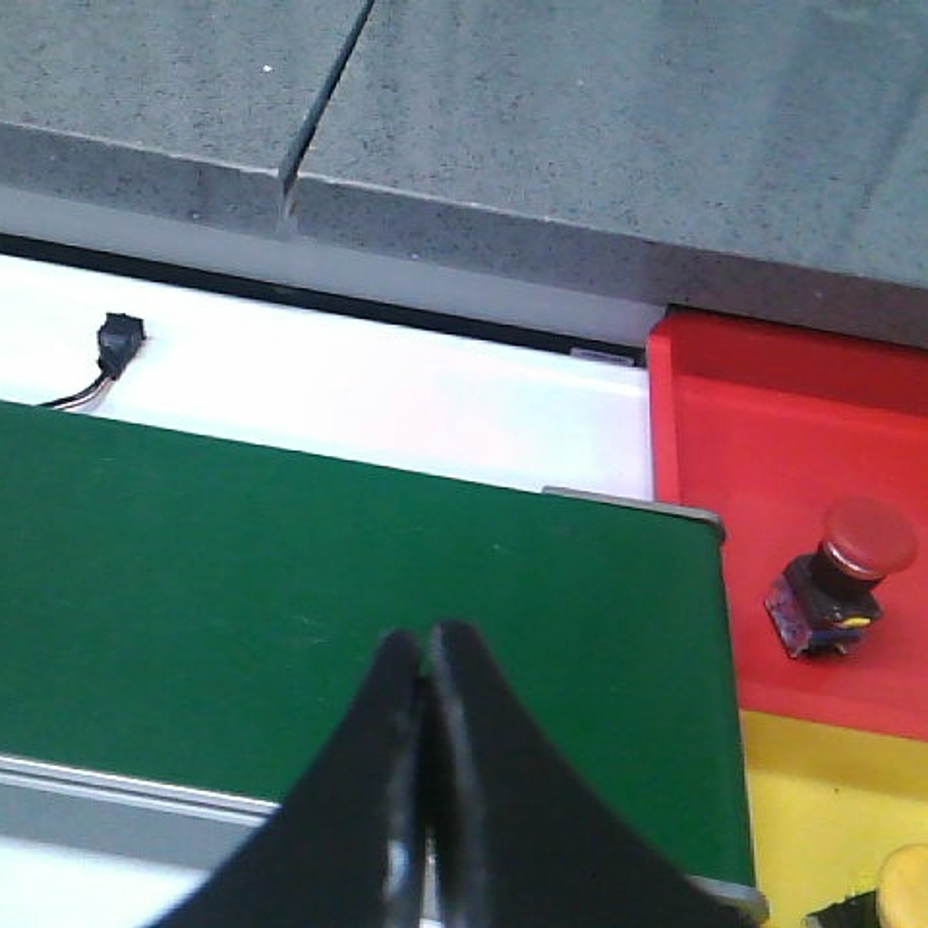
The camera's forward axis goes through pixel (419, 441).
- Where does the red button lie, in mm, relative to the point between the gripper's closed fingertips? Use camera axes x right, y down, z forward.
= [184, 7, 281]
